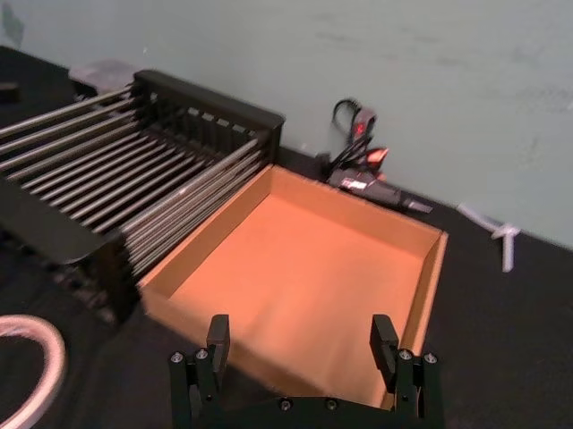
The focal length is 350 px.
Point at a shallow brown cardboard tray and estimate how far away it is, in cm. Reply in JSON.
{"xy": [299, 258], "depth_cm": 34.8}
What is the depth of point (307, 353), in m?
0.274
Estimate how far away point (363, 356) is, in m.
0.277
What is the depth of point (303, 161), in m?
0.488
